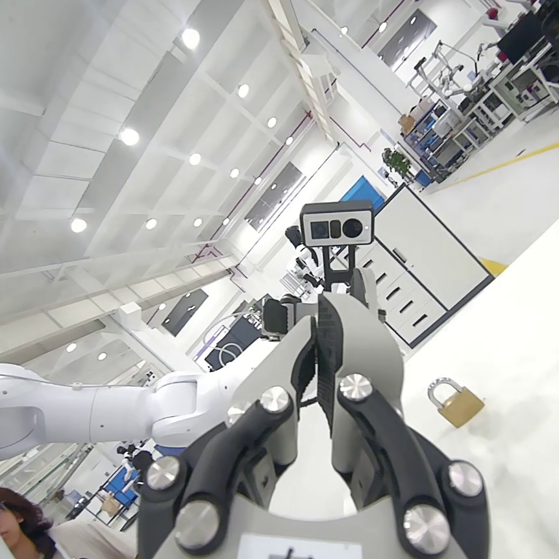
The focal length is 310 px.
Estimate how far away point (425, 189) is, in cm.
598.3
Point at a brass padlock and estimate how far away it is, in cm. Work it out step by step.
Location: (459, 408)
Edge pixels: (440, 413), (464, 387)
Size in pixels = sqrt((464 - 440)**2 + (413 - 387)**2) = 35 px
Real size ~ 4.2 cm
Depth = focal length * real size / size in pixels = 310 * 4.2 / 35 = 37.2 cm
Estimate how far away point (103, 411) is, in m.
0.445
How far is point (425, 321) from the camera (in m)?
2.147
